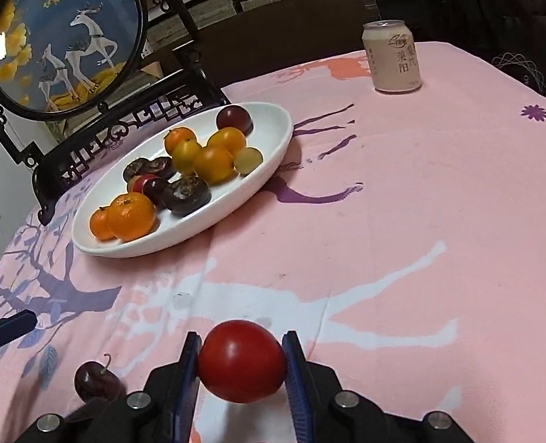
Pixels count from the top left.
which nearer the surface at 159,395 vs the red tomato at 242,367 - The surface at 159,395
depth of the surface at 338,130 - 31.2cm
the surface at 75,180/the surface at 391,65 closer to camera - The surface at 391,65
